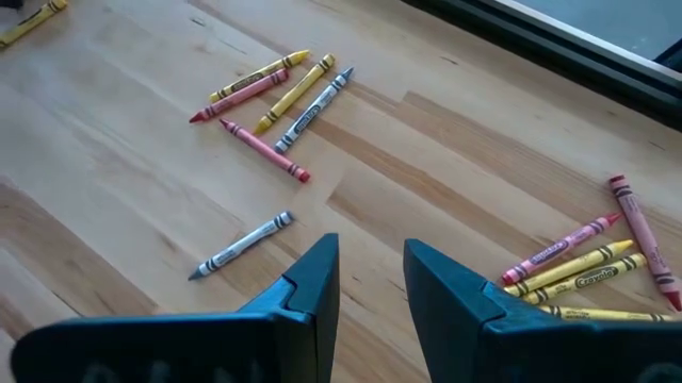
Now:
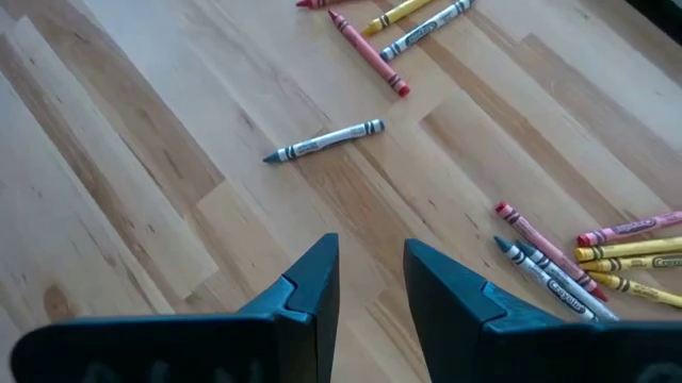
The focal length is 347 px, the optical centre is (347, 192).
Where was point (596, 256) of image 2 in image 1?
[522, 292]
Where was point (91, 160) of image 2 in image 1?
[27, 321]
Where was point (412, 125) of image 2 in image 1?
[320, 206]
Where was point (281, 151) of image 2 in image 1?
[202, 266]
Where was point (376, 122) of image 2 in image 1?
[284, 215]
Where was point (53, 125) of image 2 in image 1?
out of view
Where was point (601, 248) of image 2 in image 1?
[525, 282]
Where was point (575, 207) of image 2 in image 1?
[492, 246]
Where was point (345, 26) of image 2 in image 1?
[237, 130]
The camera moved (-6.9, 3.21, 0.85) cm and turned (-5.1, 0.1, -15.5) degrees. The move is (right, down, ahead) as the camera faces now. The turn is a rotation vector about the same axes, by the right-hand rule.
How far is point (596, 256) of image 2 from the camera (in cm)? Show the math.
Same point in image 1: (522, 292)
Lens distortion: small
Corrected for the turn = (522, 292) rotated by (5.1, -0.1, 15.5) degrees = (489, 301)
Disparity in x = 489 - 596 = -107 px
Pixels from centre = 489 - 347 = 142 px
Depth = (focal length * move right - pixels from centre * move ahead) / disparity = (347 * (-6.9) - 142 * 0.85) / (-107) = (-2394.3 - 120.7) / (-107) = -2515 / (-107) = 23.5 cm
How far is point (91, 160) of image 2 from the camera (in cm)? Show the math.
Same point in image 1: (27, 321)
Lens distortion: small
Corrected for the turn = (27, 321) rotated by (5.1, -0.1, 15.5) degrees = (13, 200)
Disparity in x = 13 - 91 = -78 px
Pixels from centre = 13 - 347 = -334 px
Depth = (focal length * move right - pixels from centre * move ahead) / disparity = (347 * (-6.9) - (-334) * 0.85) / (-78) = (-2394.3 - (-283.9)) / (-78) = -2110.4 / (-78) = 27.1 cm
